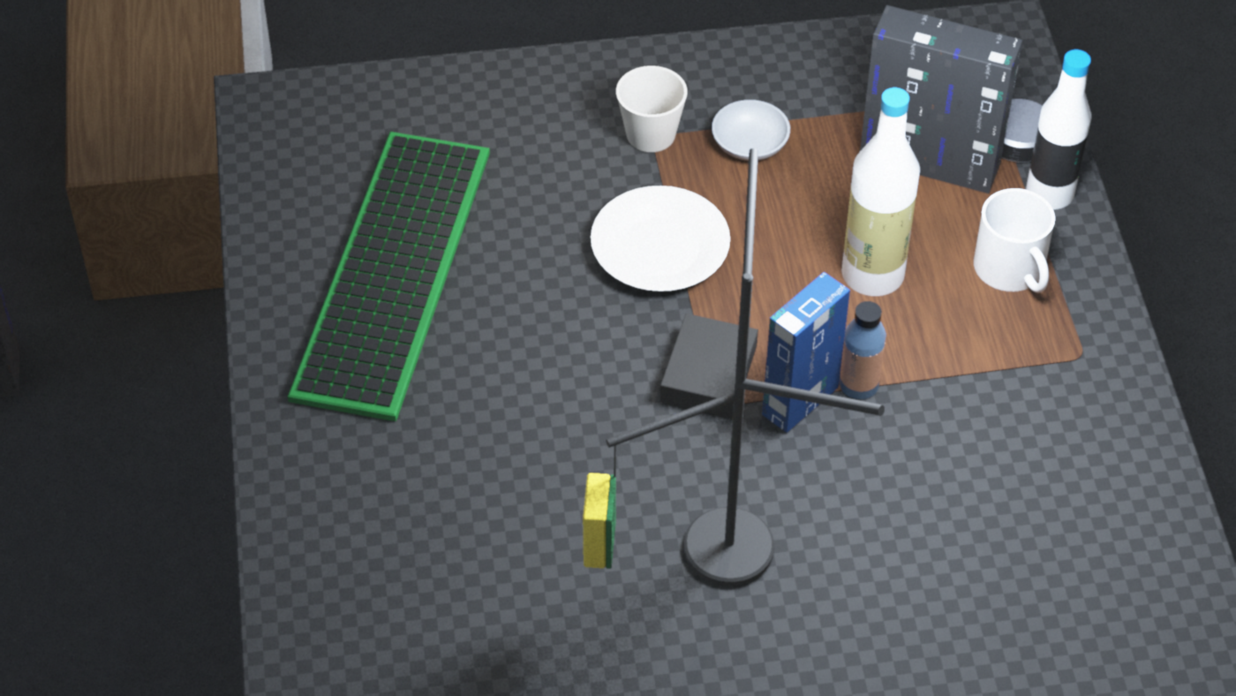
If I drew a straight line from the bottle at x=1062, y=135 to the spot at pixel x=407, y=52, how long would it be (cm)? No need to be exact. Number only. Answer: 181
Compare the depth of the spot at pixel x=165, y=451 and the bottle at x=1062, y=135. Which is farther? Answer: spot at pixel x=165, y=451
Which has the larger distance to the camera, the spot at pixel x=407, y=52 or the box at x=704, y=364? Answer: spot at pixel x=407, y=52
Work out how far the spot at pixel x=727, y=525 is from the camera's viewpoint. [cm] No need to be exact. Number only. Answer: 273
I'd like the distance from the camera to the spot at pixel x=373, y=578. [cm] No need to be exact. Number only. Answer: 274
